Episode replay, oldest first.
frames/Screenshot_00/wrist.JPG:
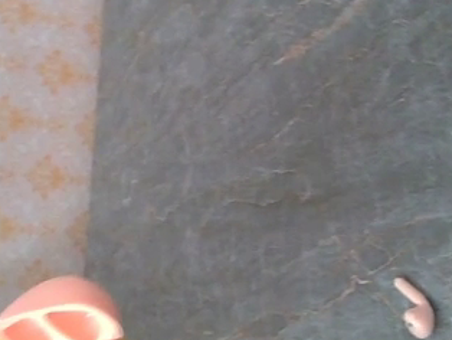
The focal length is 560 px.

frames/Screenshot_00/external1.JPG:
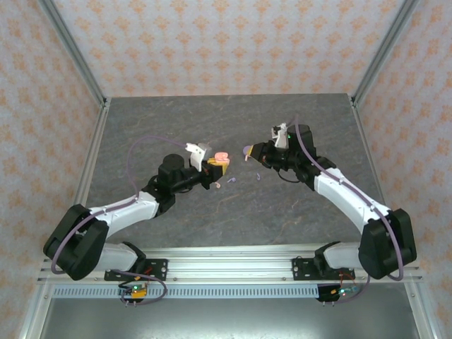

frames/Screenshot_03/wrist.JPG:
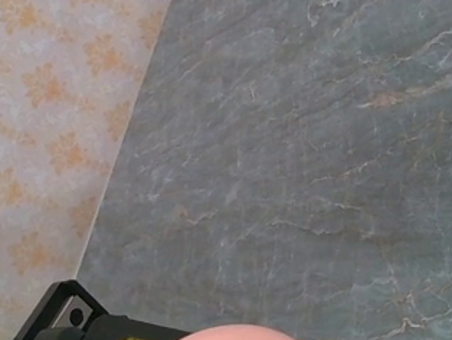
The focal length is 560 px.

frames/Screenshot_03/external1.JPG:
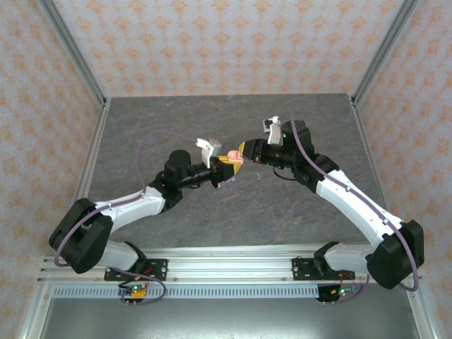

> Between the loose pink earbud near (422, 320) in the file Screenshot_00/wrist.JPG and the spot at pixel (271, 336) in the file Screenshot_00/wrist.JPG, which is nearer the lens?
loose pink earbud near (422, 320) in the file Screenshot_00/wrist.JPG
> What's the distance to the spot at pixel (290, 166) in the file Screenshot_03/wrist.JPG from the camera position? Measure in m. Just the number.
0.472
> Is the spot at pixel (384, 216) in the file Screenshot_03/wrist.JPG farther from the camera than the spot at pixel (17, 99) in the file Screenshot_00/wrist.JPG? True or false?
false
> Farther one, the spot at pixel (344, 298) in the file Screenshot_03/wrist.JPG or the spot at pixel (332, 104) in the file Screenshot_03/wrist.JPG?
spot at pixel (332, 104) in the file Screenshot_03/wrist.JPG
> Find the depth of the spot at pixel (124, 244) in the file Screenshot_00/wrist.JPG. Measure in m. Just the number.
0.602
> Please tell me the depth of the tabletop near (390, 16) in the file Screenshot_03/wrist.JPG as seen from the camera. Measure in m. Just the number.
0.444
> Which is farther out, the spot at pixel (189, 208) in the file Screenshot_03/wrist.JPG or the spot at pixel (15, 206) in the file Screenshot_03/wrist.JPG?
spot at pixel (15, 206) in the file Screenshot_03/wrist.JPG
